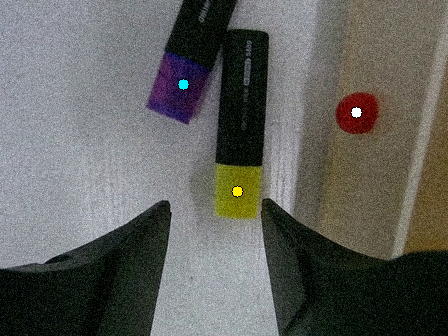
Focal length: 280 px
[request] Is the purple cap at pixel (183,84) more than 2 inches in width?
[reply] No.
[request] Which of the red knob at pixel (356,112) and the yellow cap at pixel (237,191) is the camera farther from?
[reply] The yellow cap sits farther back.
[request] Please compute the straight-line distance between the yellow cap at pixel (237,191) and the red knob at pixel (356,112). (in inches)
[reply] Looks like 2.9 inches.
